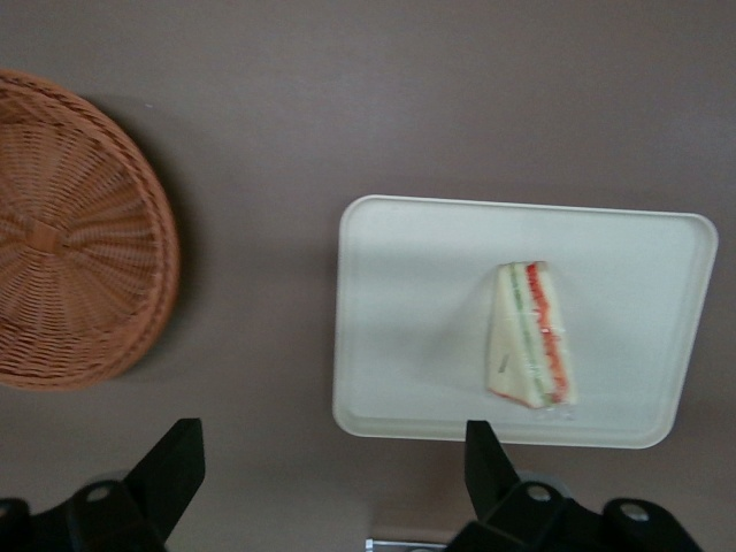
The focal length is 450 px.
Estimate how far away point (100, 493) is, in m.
0.103
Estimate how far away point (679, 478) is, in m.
0.520
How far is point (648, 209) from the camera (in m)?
0.443
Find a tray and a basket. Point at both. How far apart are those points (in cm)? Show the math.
Tray: at (420, 259), depth ≈ 45.7 cm
Basket: at (90, 244), depth ≈ 44.3 cm
Difference in the image plane ≈ 33.1 cm
Depth difference = 45.7 - 44.3 = 1.4 cm
Distance = √(difference in the image plane² + depth difference²) = √(33.1² + 1.4²) = 33.1 cm
